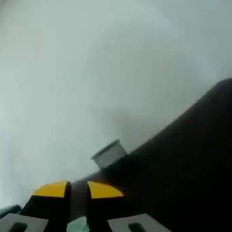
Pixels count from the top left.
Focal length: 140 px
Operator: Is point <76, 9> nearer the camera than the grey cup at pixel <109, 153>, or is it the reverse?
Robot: The grey cup at pixel <109, 153>
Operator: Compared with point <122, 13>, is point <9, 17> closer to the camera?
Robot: No
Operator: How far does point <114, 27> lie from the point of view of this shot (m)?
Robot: 0.556 m
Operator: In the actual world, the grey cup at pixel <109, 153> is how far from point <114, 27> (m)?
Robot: 0.529 m
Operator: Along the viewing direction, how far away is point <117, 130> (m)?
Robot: 0.633 m
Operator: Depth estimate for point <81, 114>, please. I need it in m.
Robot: 0.672 m
